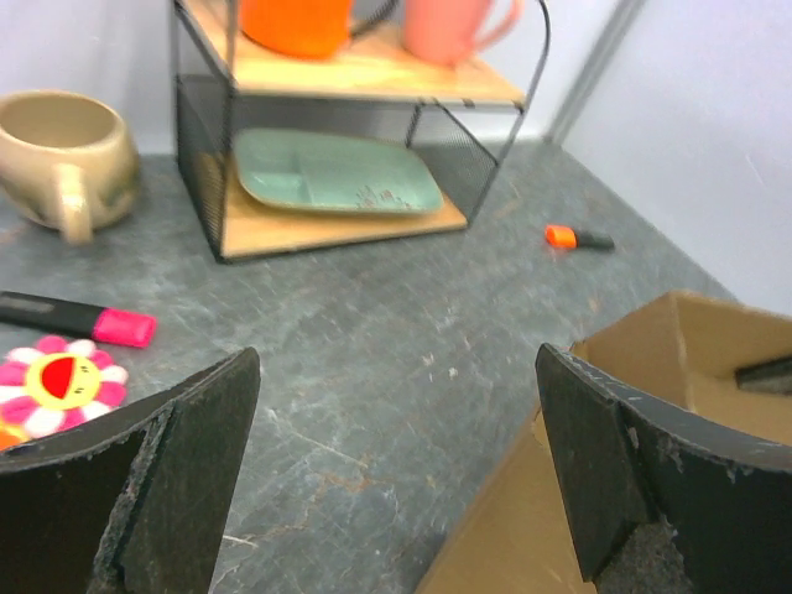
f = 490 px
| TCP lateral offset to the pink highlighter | 209 mm to the left. |
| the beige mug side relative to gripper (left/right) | Left. |
